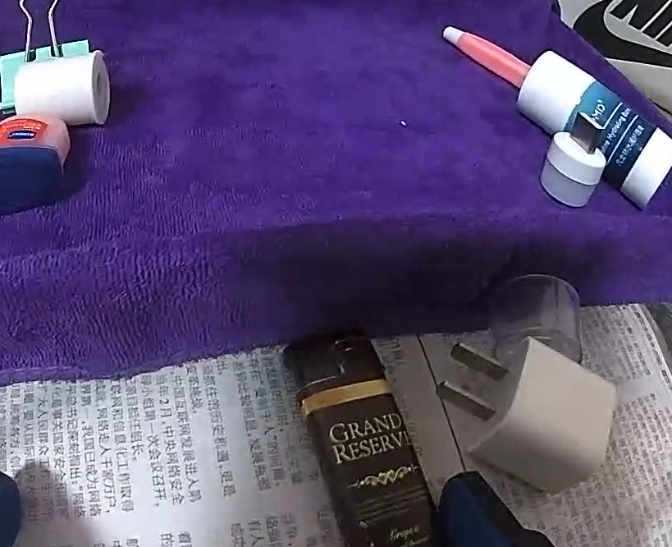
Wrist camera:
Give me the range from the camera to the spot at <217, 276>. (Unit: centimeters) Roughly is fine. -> Depth: 10 centimeters.
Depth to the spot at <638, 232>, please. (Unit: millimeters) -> Close to 135 millimeters.
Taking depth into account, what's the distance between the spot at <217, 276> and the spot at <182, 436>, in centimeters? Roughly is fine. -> Best guess: 4 centimeters.
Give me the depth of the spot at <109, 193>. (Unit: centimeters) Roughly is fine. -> It's about 15 centimeters away.
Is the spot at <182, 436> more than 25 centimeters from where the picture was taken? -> Nope.
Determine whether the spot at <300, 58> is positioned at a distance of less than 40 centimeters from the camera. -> Yep.
